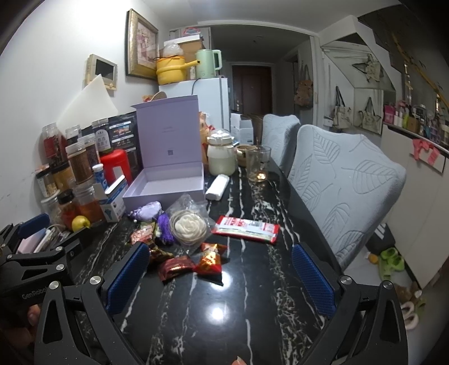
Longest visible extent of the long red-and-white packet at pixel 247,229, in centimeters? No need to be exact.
14 centimeters.
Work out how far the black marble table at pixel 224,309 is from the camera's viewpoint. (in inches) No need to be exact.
8 inches.
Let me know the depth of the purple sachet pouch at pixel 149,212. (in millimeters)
376 millimeters.
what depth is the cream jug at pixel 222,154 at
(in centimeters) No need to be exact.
56 centimeters.
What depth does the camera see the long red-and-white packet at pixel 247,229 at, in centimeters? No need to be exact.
36 centimeters.
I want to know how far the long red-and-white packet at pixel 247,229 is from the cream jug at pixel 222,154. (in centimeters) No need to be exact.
29 centimeters.
